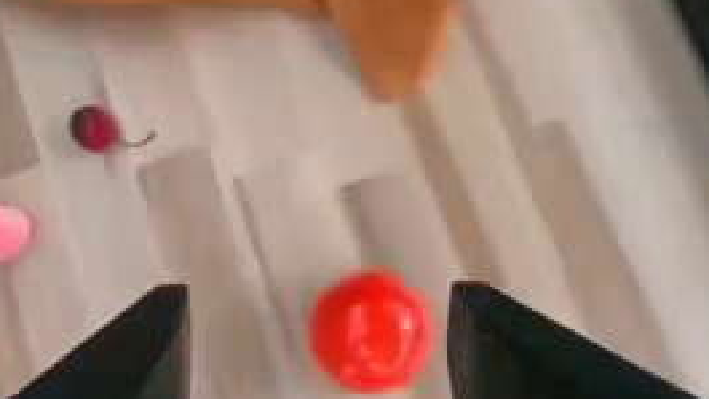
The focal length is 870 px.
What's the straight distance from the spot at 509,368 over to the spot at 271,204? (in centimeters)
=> Approximately 34.9 cm.
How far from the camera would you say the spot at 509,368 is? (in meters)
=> 0.089 m, roughly.
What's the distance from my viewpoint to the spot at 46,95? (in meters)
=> 0.434 m from the camera.
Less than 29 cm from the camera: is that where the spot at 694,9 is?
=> Nope.
